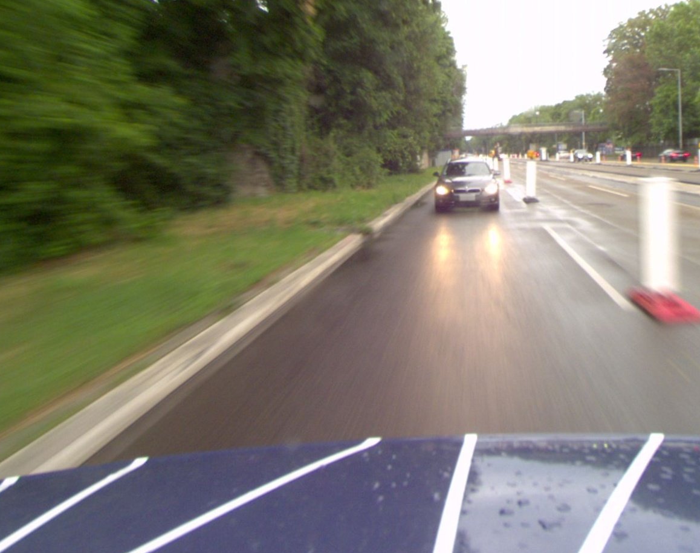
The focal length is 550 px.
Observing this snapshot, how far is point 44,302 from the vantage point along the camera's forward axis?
662 cm

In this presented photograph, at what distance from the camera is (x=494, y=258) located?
853 centimetres

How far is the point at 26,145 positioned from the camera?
7.38 m

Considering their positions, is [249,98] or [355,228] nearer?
[355,228]

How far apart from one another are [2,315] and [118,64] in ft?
17.6

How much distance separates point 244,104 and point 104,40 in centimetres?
385

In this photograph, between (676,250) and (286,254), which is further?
(286,254)

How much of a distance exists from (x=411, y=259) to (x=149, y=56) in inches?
277

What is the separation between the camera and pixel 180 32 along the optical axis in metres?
11.6

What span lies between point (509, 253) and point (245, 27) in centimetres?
912

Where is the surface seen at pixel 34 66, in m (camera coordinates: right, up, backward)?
(-3.20, 2.22, -6.27)

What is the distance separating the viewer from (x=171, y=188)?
1220cm

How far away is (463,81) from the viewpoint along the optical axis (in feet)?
240

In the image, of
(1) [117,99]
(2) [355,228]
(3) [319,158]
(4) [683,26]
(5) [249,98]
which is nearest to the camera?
(1) [117,99]

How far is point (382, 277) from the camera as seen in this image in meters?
7.97

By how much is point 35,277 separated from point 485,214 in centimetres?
866

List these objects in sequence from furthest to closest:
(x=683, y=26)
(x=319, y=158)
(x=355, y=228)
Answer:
(x=683, y=26) > (x=319, y=158) > (x=355, y=228)

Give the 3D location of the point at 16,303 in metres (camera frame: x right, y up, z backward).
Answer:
(-3.20, -0.18, -6.58)

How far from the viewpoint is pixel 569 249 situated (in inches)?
319

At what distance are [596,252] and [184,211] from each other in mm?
8369

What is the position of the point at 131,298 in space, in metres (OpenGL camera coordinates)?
(-2.29, -0.17, -6.96)

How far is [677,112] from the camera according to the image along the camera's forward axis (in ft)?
190
